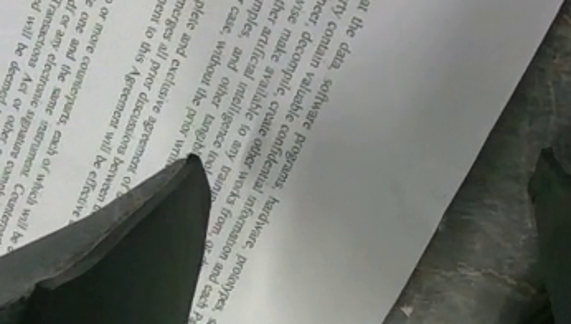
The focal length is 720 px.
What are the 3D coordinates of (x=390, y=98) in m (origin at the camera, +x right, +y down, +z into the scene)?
(0.023, -0.014, 0.154)

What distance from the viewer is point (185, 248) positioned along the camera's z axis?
134 mm

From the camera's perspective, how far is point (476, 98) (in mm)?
148

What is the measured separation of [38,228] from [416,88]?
0.11 metres

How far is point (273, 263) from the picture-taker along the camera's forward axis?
174 millimetres

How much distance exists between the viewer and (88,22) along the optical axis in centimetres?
17.4

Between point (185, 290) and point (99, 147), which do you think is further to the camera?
point (99, 147)

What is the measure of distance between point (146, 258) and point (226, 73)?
0.06 meters

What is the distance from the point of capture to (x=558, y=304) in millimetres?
128

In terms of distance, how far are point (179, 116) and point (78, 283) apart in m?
0.09

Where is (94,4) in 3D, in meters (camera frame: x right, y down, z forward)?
(-0.044, -0.037, 0.172)

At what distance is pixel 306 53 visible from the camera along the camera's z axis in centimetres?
15.7

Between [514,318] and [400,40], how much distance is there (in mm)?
67

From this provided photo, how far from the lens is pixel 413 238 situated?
16.1cm

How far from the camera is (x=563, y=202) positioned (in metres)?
0.12

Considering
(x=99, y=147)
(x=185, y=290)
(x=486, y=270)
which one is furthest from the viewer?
(x=99, y=147)

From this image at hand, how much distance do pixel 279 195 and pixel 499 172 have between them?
51mm

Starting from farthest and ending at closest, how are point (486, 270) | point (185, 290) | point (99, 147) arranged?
1. point (99, 147)
2. point (486, 270)
3. point (185, 290)

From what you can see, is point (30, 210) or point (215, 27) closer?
point (215, 27)

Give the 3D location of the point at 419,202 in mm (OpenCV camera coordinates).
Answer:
(30, 9, 158)

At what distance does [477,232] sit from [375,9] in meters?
0.05

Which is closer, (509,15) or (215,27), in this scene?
(509,15)

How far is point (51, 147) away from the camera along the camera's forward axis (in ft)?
0.61
